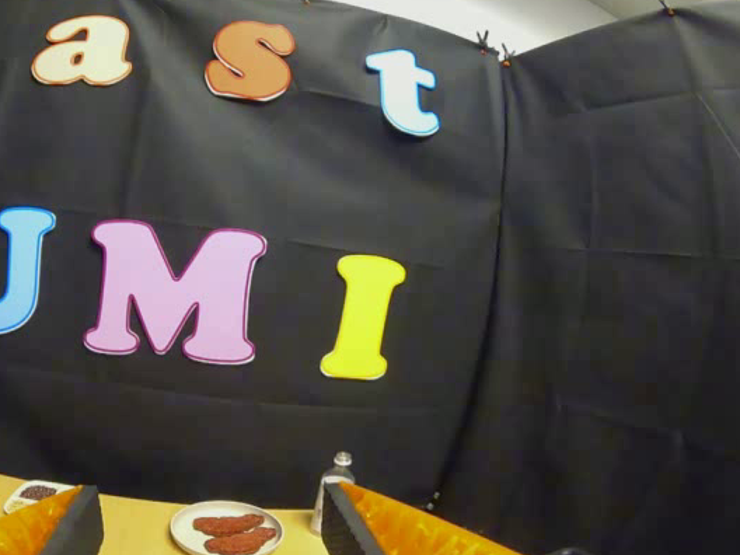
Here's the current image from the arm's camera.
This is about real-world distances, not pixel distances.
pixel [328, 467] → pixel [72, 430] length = 59.8 cm
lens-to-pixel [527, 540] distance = 85.9 cm
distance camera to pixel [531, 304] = 107.0 cm
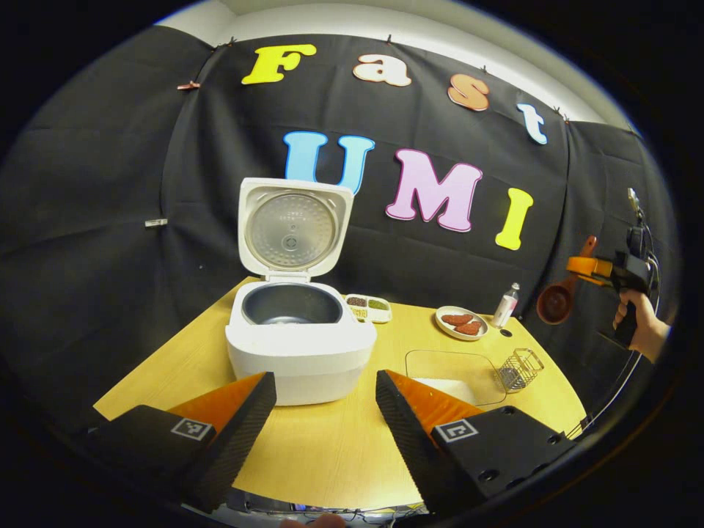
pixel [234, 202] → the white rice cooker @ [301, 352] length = 76.3 cm
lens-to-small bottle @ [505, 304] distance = 74.7 cm
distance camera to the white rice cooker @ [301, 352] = 27.6 cm
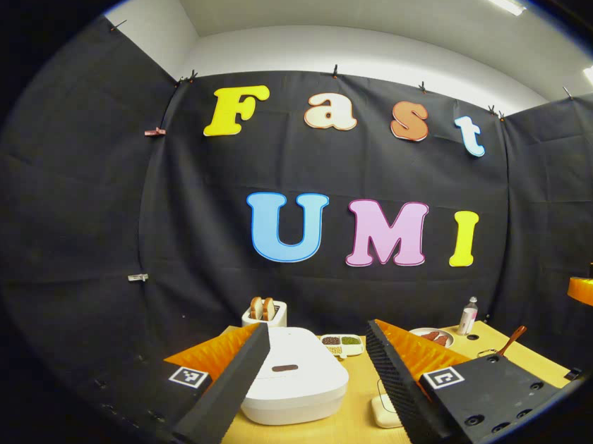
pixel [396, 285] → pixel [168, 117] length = 137.7 cm
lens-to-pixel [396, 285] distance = 82.7 cm
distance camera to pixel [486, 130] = 75.7 cm
